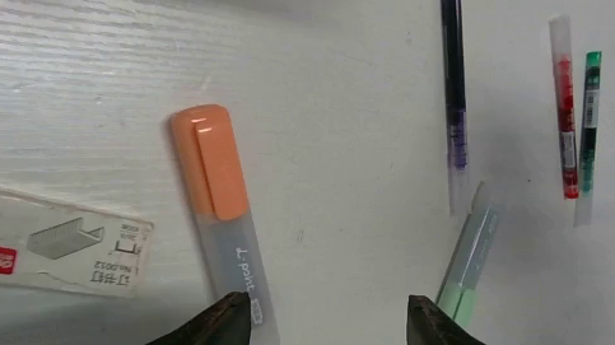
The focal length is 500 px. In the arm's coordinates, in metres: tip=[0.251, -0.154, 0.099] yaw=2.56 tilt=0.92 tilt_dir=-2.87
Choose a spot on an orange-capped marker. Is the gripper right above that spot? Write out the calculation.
Orange-capped marker: pixel (203, 129)
Going straight down, the gripper lands at: (202, 251)
Error right in the picture ≈ -0.001 m
Error up in the picture ≈ 0.051 m
Picture right, in the arm's axes = (cos(yaw), sin(yaw)) = (cos(2.56), sin(2.56)) = (-0.836, 0.549)
Picture up, in the arm's axes = (-sin(yaw), cos(yaw)) = (-0.549, -0.836)
Move = error right · picture right + error up · picture up = -0.001 · (-0.836, 0.549) + 0.051 · (-0.549, -0.836) = (-0.027, -0.043) m
New position = tip + move = (0.251, -0.154) + (-0.027, -0.043) = (0.224, -0.197) m
Distance to move = √((-0.027)² + (-0.043)²) = 0.051 m
Lined up (within 0.02 m)? 0.051 ≥ 0.02, so no
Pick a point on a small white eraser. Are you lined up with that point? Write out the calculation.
Small white eraser: pixel (29, 241)
Going straight down, the gripper lands at: (202, 251)
Error right in the picture ≈ -0.064 m
Error up in the picture ≈ 0.015 m
Picture right, in the arm's axes = (cos(yaw), sin(yaw)) = (cos(2.56), sin(2.56)) = (-0.836, 0.549)
Picture up, in the arm's axes = (-sin(yaw), cos(yaw)) = (-0.549, -0.836)
Move = error right · picture right + error up · picture up = -0.064 · (-0.836, 0.549) + 0.015 · (-0.549, -0.836) = (0.045, -0.048) m
New position = tip + move = (0.251, -0.154) + (0.045, -0.048) = (0.296, -0.202) m
Distance to move = √(0.045² + (-0.048)²) = 0.066 m
Lined up (within 0.02 m)? 0.066 ≥ 0.02, so no
